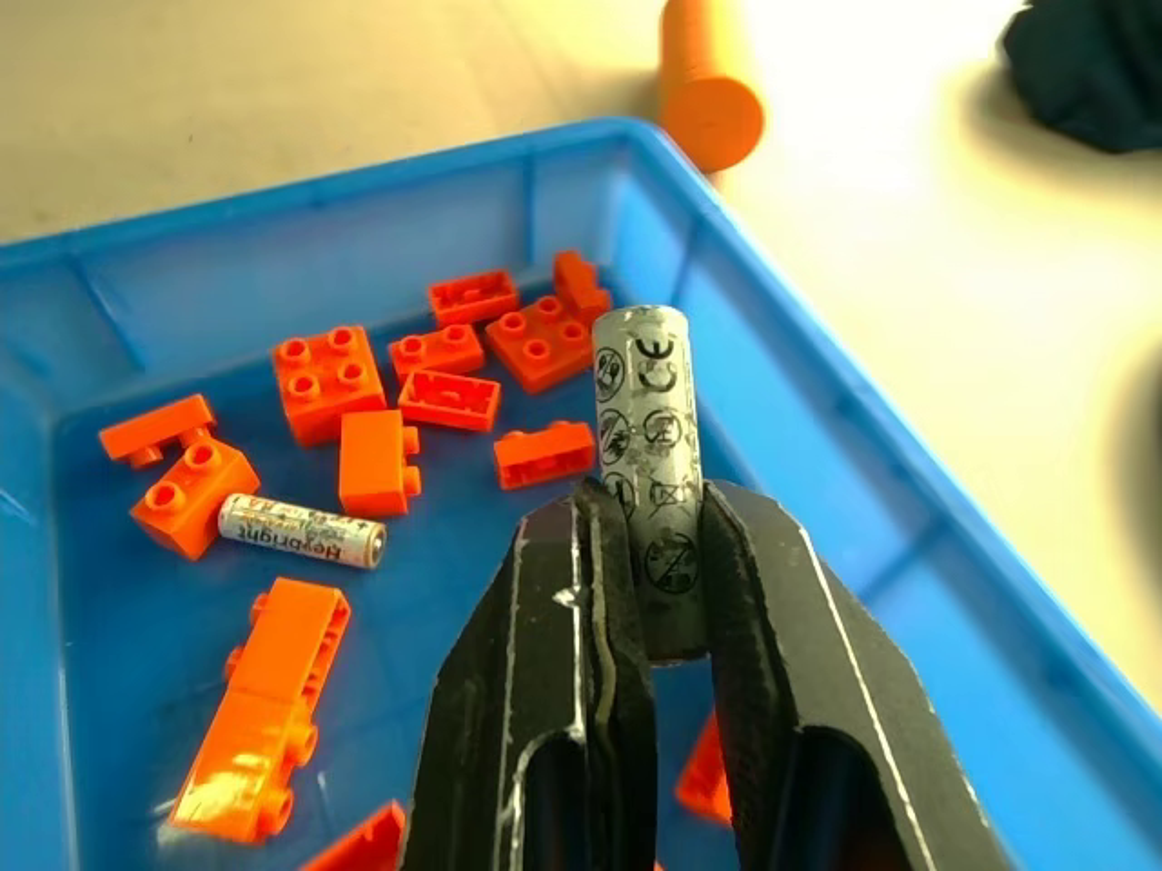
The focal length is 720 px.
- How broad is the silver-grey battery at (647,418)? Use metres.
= 0.013
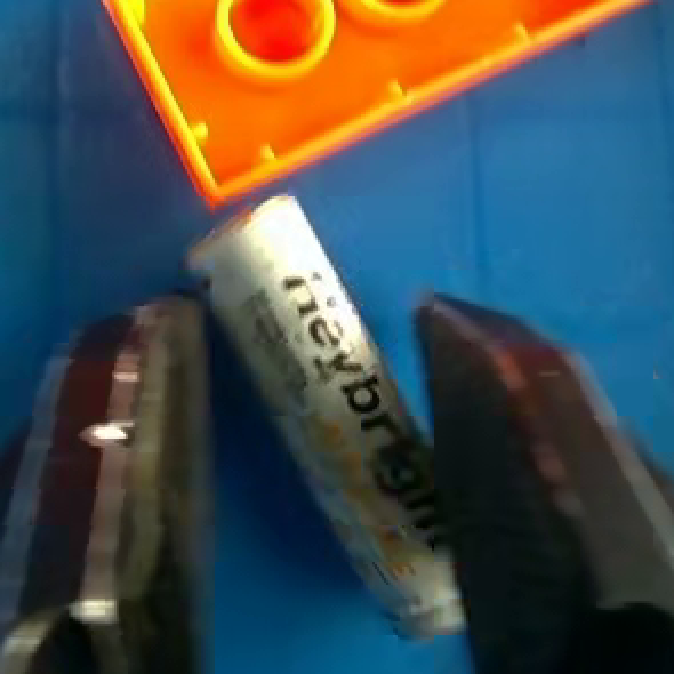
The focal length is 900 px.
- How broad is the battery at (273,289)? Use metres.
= 0.013
